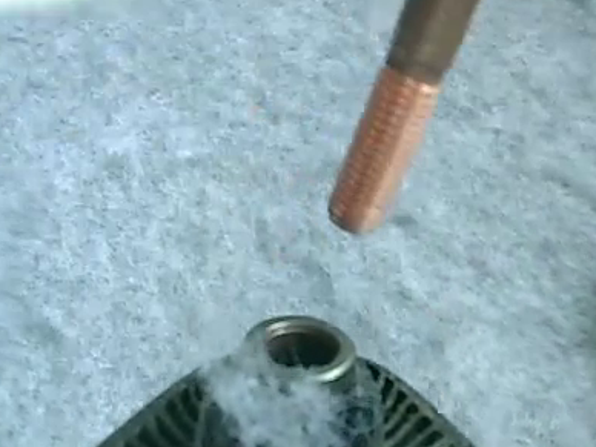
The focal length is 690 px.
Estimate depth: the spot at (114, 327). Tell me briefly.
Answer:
Around 21.7 cm.
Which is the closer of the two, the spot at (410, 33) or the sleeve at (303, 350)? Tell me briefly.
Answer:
The spot at (410, 33).
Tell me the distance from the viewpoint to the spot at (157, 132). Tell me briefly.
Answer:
Roughly 26.5 cm.
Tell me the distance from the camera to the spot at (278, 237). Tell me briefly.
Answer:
The spot at (278, 237) sits about 23.6 cm away.
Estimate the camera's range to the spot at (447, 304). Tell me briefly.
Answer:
Looks like 21.9 cm.
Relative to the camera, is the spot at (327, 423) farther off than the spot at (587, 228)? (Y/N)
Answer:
N
